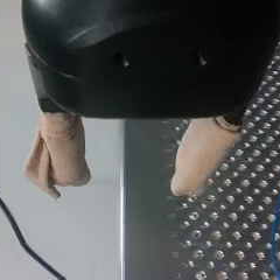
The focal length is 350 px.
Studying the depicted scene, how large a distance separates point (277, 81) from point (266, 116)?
7.0cm

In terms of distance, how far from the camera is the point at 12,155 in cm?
39.9

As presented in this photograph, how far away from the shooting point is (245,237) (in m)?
0.365

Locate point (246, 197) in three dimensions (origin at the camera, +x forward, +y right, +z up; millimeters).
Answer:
(392, 115, -63)

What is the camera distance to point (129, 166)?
397 millimetres

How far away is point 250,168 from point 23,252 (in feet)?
0.856

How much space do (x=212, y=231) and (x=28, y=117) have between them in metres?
0.253

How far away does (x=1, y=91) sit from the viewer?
45.1 centimetres

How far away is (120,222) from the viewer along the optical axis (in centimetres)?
36.2

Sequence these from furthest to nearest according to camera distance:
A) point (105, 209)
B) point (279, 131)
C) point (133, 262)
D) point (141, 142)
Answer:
point (279, 131) > point (141, 142) > point (105, 209) > point (133, 262)

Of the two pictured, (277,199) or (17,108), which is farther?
(17,108)

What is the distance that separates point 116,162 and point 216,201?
117mm

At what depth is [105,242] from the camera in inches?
13.80

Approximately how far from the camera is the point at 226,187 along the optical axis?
1.296 feet

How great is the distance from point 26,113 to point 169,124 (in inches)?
7.02

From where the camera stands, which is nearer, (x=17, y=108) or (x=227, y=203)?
(x=227, y=203)

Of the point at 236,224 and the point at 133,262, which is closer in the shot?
the point at 133,262

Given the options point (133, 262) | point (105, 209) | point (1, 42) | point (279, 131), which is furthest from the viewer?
point (1, 42)

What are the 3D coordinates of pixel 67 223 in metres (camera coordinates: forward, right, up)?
(0.358, -0.075, -0.086)

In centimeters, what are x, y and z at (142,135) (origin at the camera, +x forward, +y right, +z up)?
(42.2, 0.3, 0.5)

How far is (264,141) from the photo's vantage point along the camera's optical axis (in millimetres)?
435

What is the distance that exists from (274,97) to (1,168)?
1.157 feet

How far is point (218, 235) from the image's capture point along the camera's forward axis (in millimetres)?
363
